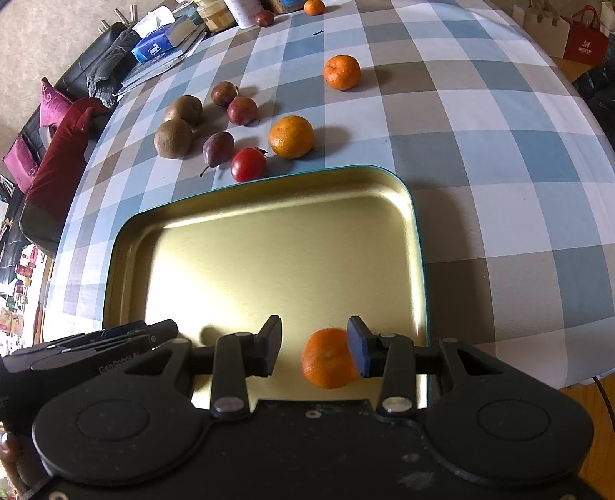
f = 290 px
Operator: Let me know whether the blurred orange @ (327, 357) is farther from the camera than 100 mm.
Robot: Yep
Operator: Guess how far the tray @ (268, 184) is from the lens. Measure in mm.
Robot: 236 mm
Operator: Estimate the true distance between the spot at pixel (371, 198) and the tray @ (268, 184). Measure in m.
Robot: 0.087 m
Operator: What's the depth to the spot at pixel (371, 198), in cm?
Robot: 23.3 cm
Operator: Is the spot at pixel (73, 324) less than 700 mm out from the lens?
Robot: Yep
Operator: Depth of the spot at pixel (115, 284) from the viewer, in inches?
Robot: 10.4 in
